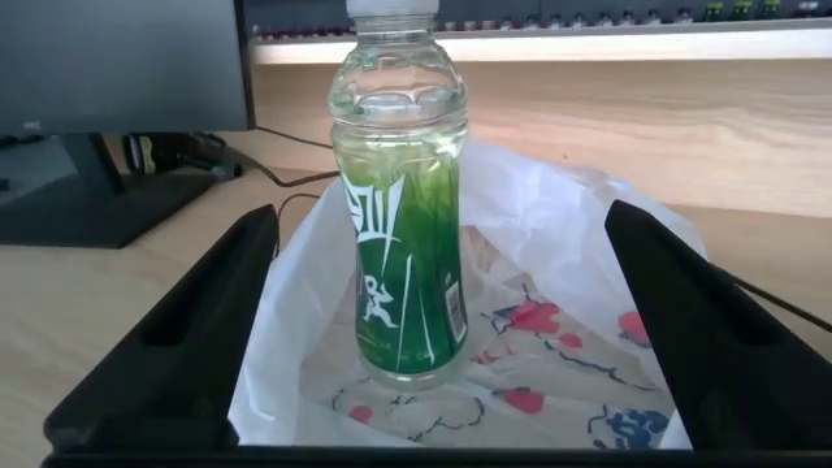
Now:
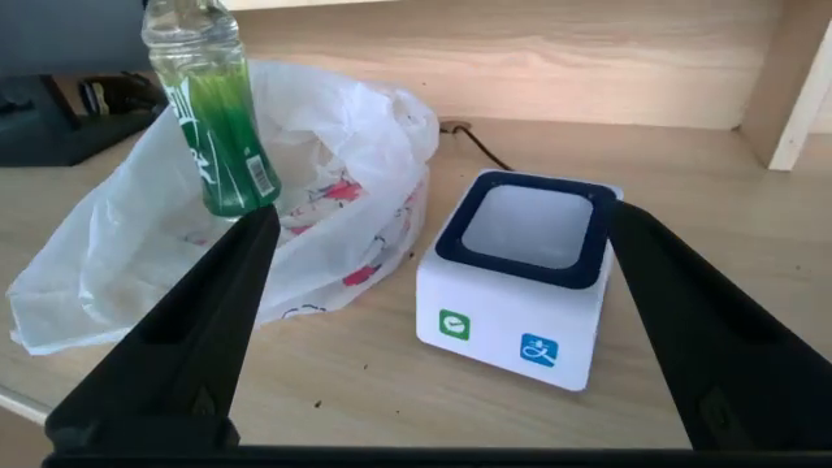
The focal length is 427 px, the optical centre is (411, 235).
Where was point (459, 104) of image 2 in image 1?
hidden
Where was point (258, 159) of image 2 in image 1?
[455, 287]
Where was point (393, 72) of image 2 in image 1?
[528, 141]
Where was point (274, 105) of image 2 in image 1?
hidden
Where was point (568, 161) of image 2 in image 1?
[821, 277]
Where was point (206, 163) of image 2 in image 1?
[388, 298]
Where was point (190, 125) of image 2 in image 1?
[378, 243]
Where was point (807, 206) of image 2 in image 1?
out of view
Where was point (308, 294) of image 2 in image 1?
out of view
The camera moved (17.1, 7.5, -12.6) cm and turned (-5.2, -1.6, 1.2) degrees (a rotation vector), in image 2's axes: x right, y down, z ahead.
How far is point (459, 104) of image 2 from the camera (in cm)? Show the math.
In image 1: hidden, so can't triangulate
Depth ≈ 59.1 cm
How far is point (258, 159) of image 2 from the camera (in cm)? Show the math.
In image 1: (455, 287)
Lens distortion: small
Corrected for the turn = (455, 287) rotated by (5.2, 1.6, -1.2) degrees = (467, 247)
Disparity in x = 467 - 258 = 209 px
Pixels from centre = 467 - 411 = 56 px
Depth = (focal length · move right - pixels from centre · move ahead) / disparity = (427 · 17.1 - 56 · (-12.6)) / 209 = (7301.7 - (-705.6)) / 209 = 8007.3 / 209 = 38.3 cm
